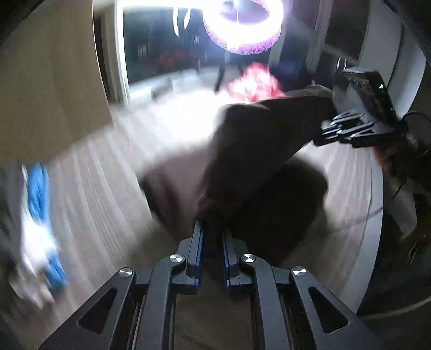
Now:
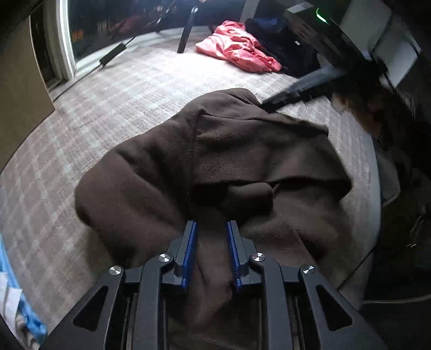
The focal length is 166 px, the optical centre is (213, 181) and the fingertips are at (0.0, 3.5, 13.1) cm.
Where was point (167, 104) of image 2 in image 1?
[203, 133]
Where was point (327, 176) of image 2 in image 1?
[314, 193]
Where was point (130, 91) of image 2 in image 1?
[175, 118]
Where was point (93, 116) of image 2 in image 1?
[145, 133]
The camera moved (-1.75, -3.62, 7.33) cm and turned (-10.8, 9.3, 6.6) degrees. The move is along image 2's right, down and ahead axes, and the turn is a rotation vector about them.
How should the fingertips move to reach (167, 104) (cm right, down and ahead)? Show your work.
In image 1: (203, 133)
Lens distortion: too large to triangulate
Depth by eye ≈ 22.9 cm
Right of the camera ≈ -7.2 cm
Down from the camera ≈ -11.7 cm
From the fingertips = (right, down, depth) − fingertips = (-7.2, -11.7, 22.9) − (0.0, 3.5, 13.1) = (-7.2, -15.2, 9.8) cm
Between the fingers? no
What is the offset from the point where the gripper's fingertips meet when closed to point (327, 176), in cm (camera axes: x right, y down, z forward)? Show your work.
In image 1: (314, 193)
Lens distortion: too large to triangulate
Depth by eye ≈ 14.2 cm
Right of the camera ≈ 11.7 cm
Down from the camera ≈ -0.5 cm
From the fingertips = (right, down, depth) − fingertips = (11.7, -0.5, 14.2) − (0.0, 3.5, 13.1) = (11.7, -4.0, 1.1) cm
Between the fingers? no
